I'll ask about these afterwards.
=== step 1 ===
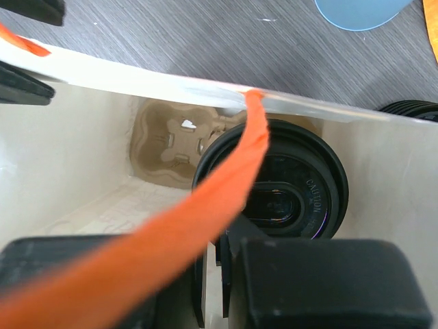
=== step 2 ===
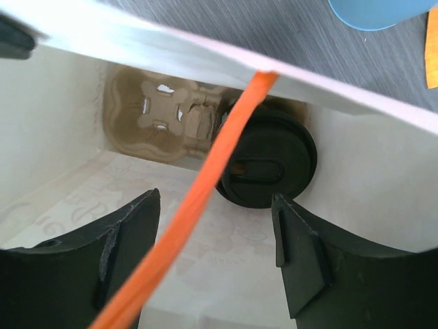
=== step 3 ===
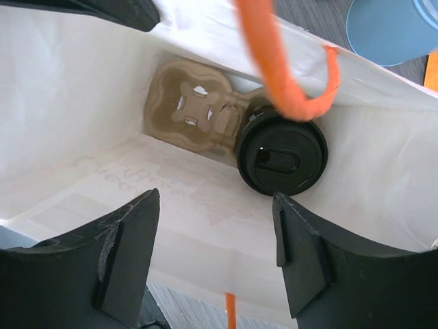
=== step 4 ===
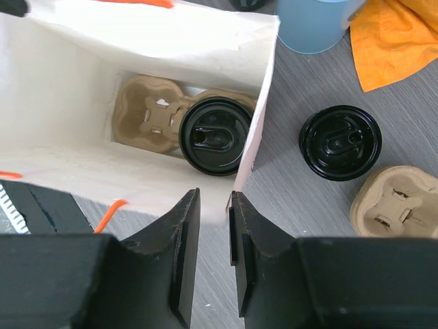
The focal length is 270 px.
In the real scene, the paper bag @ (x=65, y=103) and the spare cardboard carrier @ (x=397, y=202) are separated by 429 millimeters, point to point.
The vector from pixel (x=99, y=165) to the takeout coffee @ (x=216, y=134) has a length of 121 millimeters.
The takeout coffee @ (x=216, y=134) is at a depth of 291 millimeters.
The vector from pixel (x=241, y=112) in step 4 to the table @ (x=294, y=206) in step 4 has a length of 187 millimeters.
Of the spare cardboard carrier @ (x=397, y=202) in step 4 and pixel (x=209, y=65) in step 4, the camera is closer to pixel (x=209, y=65) in step 4.
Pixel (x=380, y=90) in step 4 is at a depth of 376 millimeters.
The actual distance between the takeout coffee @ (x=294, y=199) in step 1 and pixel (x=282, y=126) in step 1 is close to 40 millimeters.
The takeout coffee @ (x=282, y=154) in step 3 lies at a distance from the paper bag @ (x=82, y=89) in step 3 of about 177 millimeters.
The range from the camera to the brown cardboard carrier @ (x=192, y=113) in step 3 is 339 millimeters.
